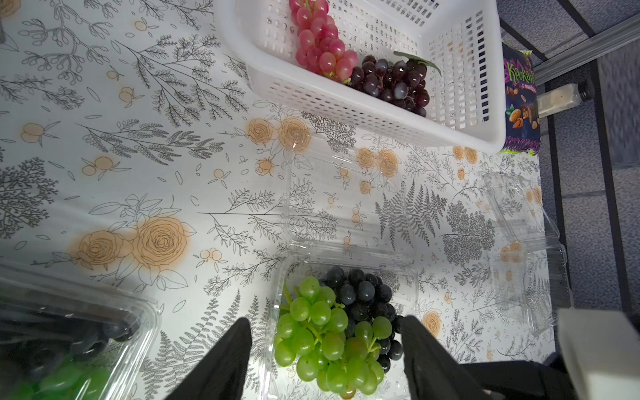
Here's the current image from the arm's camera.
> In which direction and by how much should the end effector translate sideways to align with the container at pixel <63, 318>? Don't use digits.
Seventeen centimetres to the left
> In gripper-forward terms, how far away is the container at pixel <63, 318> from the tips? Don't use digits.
Three centimetres
